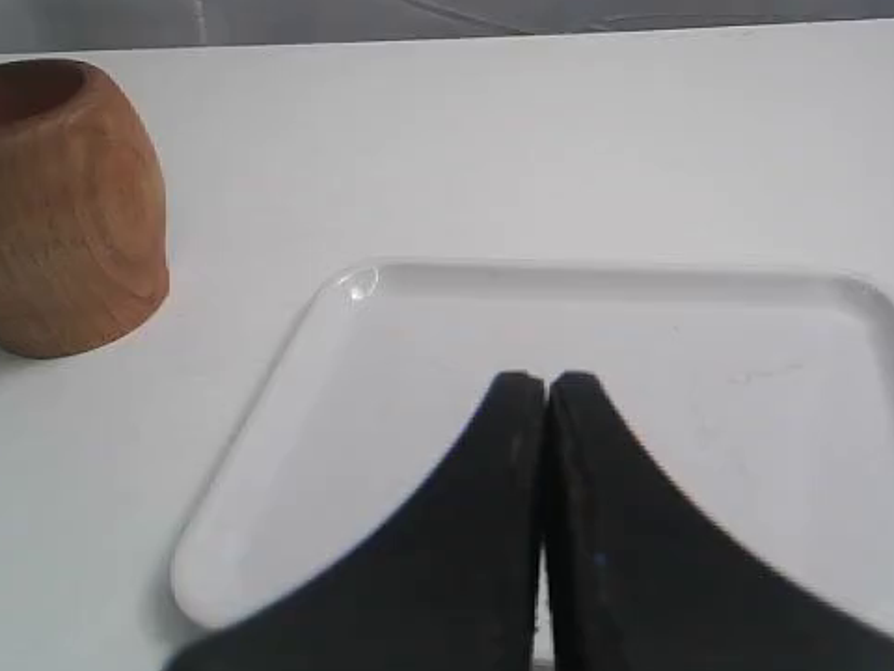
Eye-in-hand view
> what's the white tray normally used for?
It's used for carrying or holding items such as food and dishes.
> find the forward offset of the tray at (833, 437) from the fingertips along the approach axis
(in centimeters) Roughly is fine. Just the number.
20
> Does reaching the tray at (833, 437) mean moving the hand left or right?
right
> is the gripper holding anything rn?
no, nothing visible in its fingers
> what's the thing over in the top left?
a round brown wooden cup or pot
